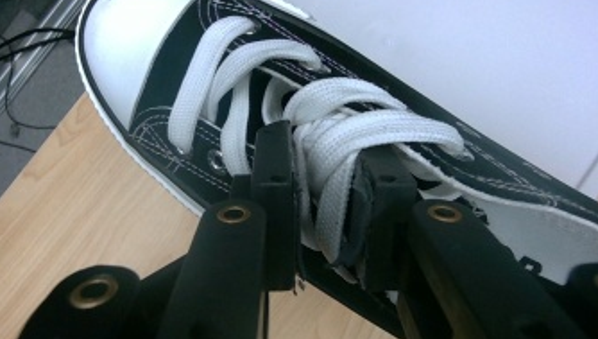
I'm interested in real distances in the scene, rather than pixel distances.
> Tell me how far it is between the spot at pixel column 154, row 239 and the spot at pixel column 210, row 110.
294 millimetres
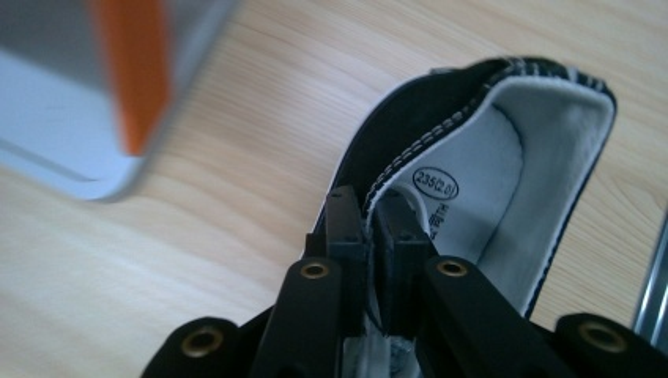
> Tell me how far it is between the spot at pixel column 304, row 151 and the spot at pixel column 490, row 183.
96 millimetres
